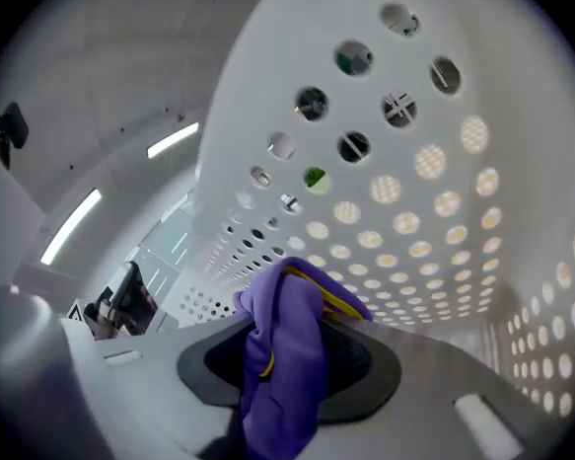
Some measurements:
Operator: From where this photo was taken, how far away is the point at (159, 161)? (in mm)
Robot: approximately 2676 mm
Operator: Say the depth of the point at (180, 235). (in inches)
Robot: approximately 105.7 in
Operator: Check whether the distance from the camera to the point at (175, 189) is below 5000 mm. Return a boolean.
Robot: true
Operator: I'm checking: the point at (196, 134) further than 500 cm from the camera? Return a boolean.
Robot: false
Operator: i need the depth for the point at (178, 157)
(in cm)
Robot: approximately 304.5 cm
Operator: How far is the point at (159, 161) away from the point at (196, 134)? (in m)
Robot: approximately 1.200 m
